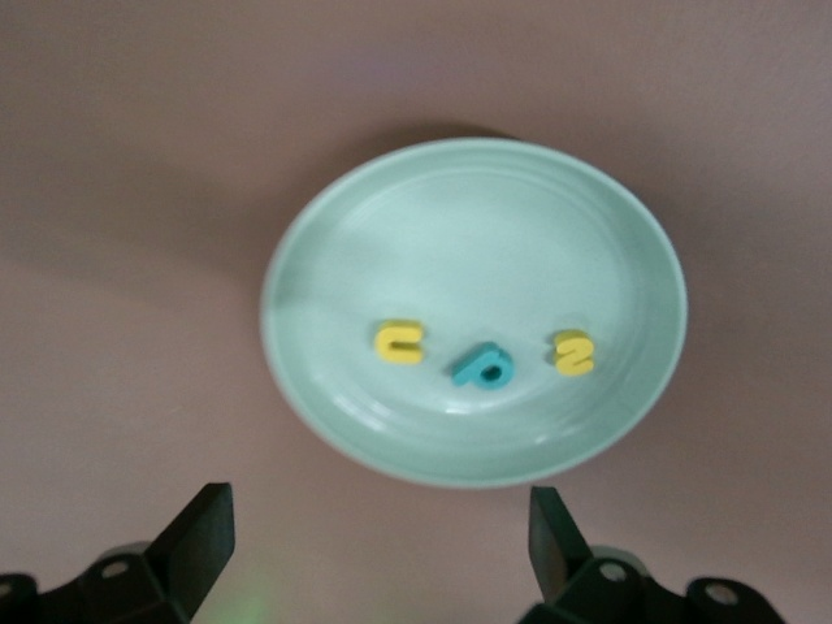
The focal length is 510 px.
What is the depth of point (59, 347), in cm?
29.2
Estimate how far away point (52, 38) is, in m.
0.204
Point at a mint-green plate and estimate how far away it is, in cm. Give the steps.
Location: (498, 241)
Endpoints: (261, 313), (685, 313)
Size in pixels = 685 - 261 = 424 px
Actual size: about 19.5 cm
Distance from the camera = focal length * actual size / size in pixels = 510 * 19.5 / 424 = 23.5 cm
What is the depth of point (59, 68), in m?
0.210
